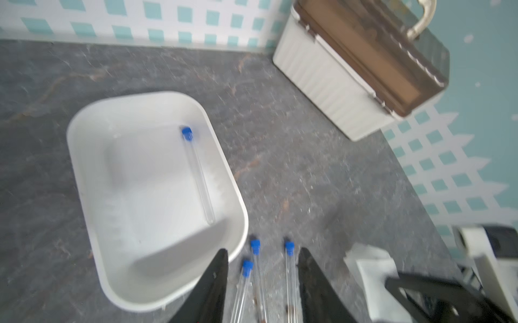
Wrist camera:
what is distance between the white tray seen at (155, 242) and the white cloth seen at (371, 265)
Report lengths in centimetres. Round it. 31 cm
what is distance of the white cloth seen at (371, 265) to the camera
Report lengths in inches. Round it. 10 in
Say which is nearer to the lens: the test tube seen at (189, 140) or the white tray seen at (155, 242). the white tray
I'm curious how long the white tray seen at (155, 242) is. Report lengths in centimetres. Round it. 25 cm
